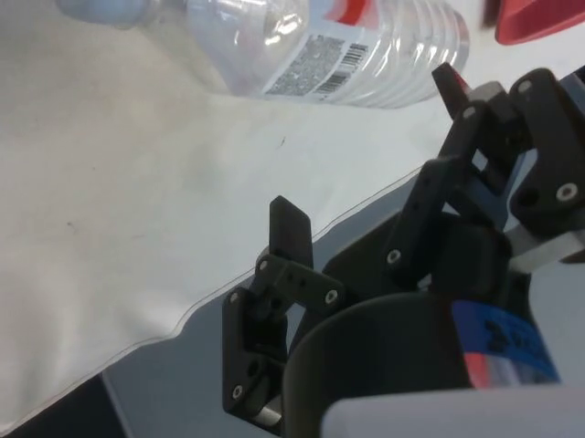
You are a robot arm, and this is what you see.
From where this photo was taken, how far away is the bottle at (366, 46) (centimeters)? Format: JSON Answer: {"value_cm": 23.6}
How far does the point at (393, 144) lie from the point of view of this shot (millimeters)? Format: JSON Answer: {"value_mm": 544}
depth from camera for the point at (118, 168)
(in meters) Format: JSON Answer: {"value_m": 0.336}
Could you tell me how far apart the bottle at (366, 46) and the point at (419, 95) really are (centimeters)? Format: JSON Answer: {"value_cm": 8.8}
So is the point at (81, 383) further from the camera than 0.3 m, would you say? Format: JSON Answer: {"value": true}
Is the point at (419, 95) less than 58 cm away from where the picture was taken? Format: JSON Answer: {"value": true}
